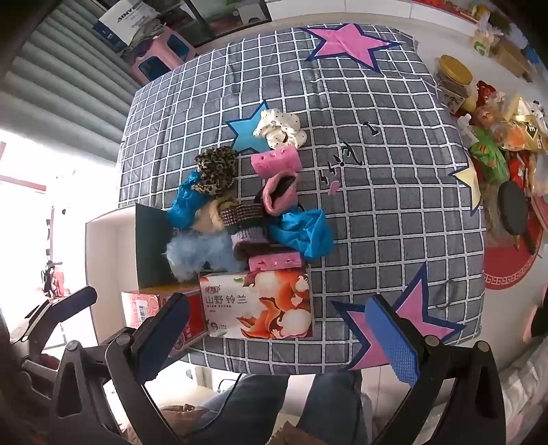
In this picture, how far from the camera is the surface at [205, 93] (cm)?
39 cm.
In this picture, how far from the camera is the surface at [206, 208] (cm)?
31 cm.
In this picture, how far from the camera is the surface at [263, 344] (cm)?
31 cm.
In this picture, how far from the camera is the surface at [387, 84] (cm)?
29 cm.
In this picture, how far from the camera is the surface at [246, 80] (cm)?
36 cm.
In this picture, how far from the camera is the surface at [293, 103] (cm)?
34 cm.
